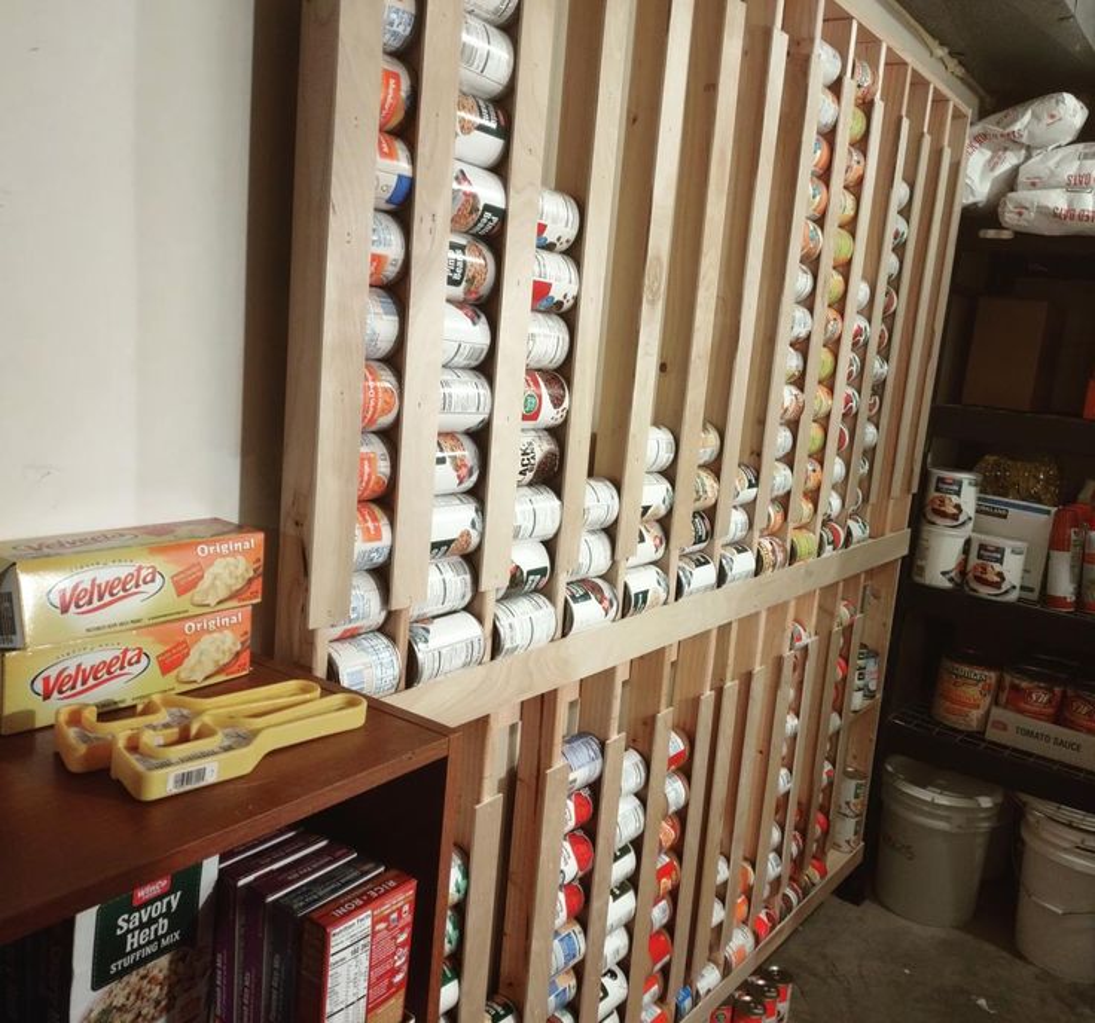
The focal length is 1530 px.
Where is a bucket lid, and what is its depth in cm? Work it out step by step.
Pixel: (941, 785)
Edge pixels: (885, 769), (1000, 802)
Apparent size = sqrt((1000 - 885)**2 + (802 - 769)**2) = 120 px
Physical size ~ 29.3 cm
Depth = focal length * physical size / apparent size = 1530 * 29.3 / 120 = 373.6 cm
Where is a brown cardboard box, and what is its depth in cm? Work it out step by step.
Pixel: (1010, 354)
Edge pixels: (1004, 408), (1016, 299)
Apparent size = sqrt((1016 - 1004)**2 + (408 - 299)**2) = 110 px
Physical size ~ 26.1 cm
Depth = focal length * physical size / apparent size = 1530 * 26.1 / 110 = 363.0 cm
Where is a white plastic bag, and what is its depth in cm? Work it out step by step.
Pixel: (1016, 142)
Edge pixels: (963, 189), (1074, 97)
Apparent size = sqrt((1074 - 963)**2 + (189 - 97)**2) = 144 px
Physical size ~ 33.1 cm
Depth = focal length * physical size / apparent size = 1530 * 33.1 / 144 = 351.7 cm
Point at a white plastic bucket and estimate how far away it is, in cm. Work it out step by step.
Pixel: (933, 842)
Edge pixels: (930, 925), (935, 767)
Apparent size = sqrt((935 - 930)**2 + (925 - 767)**2) = 158 px
Physical size ~ 38.2 cm
Depth = focal length * physical size / apparent size = 1530 * 38.2 / 158 = 369.9 cm
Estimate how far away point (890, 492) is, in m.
3.55
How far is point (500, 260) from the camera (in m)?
2.38
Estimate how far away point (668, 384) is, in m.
2.79
